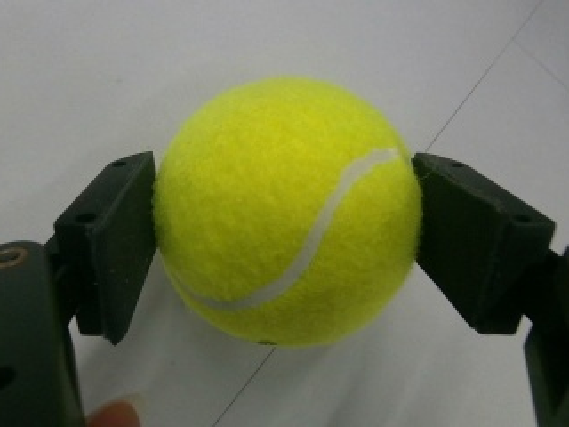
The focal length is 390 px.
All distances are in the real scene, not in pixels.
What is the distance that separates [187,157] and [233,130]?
0.013 m

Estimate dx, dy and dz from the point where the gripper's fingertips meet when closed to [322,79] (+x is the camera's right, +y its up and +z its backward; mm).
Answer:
(18, 49, -47)

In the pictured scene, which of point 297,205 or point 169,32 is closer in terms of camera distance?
point 297,205

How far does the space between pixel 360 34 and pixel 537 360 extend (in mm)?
140

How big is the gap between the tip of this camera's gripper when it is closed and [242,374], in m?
0.055

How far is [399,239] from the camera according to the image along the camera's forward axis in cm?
9.1

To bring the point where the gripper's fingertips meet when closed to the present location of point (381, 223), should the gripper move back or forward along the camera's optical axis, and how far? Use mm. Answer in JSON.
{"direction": "back", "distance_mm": 22}

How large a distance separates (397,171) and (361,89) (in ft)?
0.263

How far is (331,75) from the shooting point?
6.18 inches

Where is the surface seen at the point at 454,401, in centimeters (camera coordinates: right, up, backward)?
(5.8, -6.5, -13.6)

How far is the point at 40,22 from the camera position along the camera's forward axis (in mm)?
125

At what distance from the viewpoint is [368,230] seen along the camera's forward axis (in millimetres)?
85

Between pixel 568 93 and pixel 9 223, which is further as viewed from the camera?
pixel 568 93

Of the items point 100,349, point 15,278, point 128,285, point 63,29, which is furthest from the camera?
point 63,29

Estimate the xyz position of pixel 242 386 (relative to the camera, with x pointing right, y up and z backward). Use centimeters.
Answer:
(-1.3, -5.2, -11.5)

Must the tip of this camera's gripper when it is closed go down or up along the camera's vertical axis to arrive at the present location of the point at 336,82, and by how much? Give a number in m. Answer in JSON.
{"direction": "up", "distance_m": 0.048}

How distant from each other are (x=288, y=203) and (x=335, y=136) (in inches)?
0.73

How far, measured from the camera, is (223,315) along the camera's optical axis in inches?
3.51

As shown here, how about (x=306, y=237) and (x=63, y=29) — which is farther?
(x=63, y=29)

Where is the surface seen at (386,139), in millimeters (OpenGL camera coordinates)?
(24, 17, -92)

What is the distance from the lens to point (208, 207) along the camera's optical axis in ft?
0.274

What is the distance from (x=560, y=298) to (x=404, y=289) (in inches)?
2.80

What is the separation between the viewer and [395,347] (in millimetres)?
135

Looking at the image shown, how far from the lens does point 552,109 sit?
0.630 ft

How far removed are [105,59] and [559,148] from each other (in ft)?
0.650

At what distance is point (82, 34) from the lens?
0.129 meters

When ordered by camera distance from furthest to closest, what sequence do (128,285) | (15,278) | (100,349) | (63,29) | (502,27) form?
1. (502,27)
2. (63,29)
3. (100,349)
4. (128,285)
5. (15,278)
